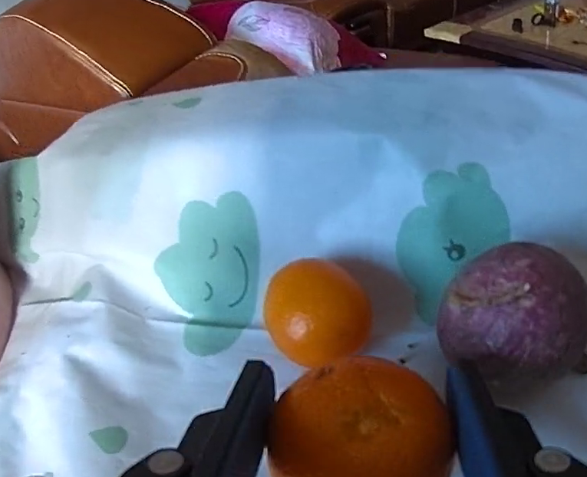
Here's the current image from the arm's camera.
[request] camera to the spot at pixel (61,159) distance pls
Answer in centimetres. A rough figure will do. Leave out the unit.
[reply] 20
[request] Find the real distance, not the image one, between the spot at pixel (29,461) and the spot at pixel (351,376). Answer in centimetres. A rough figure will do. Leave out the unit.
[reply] 13
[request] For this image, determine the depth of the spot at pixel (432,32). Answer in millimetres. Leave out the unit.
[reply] 1428
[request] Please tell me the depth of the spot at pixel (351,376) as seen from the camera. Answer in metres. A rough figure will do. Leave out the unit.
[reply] 0.10
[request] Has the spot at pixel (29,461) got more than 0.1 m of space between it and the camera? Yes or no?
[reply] Yes
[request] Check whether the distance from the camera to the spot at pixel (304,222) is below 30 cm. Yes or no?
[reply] Yes
